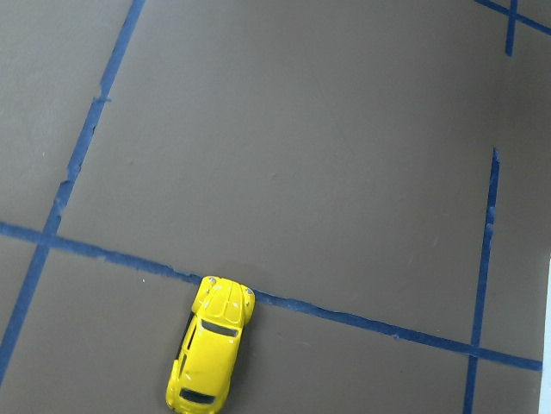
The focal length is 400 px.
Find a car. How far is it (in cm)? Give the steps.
Pixel: (198, 388)
Edge pixels: (181, 339), (236, 356)
Apparent size = sqrt((236 - 181)**2 + (356 - 339)**2) = 58 px
Actual size ~ 4.4 cm
Distance = focal length * actual size / apparent size = 400 * 4.4 / 58 = 30.3 cm
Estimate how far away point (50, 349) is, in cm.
30.3
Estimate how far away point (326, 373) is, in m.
0.347
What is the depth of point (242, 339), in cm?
33.7
